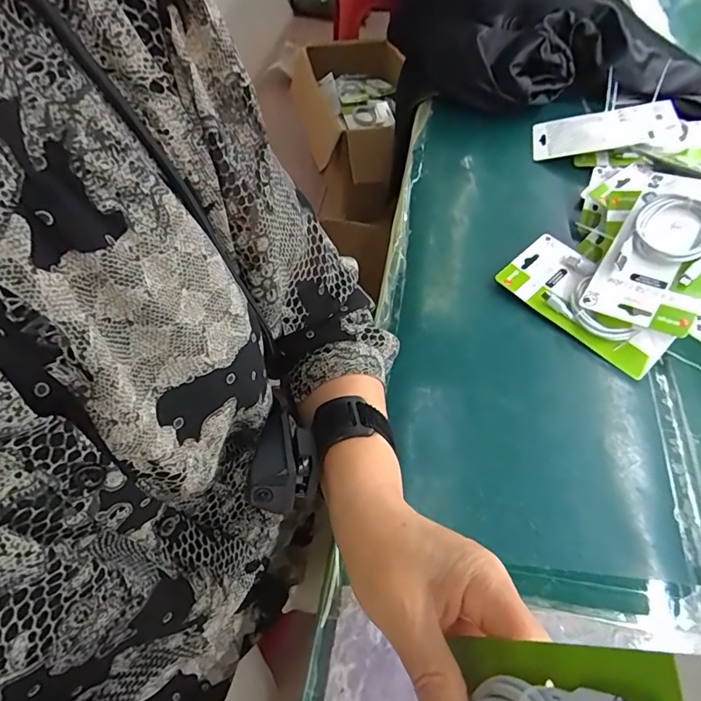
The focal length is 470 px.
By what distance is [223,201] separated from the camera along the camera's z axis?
25.0 cm

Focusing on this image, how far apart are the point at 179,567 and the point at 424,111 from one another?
0.73 m

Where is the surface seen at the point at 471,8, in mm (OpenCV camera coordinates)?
(183, -511, 735)

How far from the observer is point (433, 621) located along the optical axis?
0.19 metres

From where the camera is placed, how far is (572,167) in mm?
682

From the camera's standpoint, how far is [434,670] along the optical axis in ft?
0.60

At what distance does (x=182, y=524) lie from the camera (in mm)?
289

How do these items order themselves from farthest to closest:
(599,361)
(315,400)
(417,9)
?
(417,9)
(599,361)
(315,400)

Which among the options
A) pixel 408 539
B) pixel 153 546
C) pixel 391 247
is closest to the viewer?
pixel 408 539

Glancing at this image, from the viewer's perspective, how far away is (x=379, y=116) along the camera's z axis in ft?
5.81

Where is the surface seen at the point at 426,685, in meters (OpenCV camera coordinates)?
(0.031, 0.138, 0.182)

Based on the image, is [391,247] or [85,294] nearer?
[85,294]

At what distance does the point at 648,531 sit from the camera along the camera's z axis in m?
0.37

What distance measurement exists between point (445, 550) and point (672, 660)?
0.335 ft

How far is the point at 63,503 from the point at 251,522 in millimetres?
155

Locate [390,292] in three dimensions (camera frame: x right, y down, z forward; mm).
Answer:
(45, -61, 516)

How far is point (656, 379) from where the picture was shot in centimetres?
45.0

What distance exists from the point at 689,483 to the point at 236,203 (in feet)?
1.37

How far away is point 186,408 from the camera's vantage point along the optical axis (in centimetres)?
23.0

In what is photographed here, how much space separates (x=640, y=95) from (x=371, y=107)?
1202 mm

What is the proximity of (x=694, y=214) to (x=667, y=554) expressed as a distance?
0.34m

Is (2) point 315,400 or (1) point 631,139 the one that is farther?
(1) point 631,139

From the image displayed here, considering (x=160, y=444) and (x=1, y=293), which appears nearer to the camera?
(x=1, y=293)
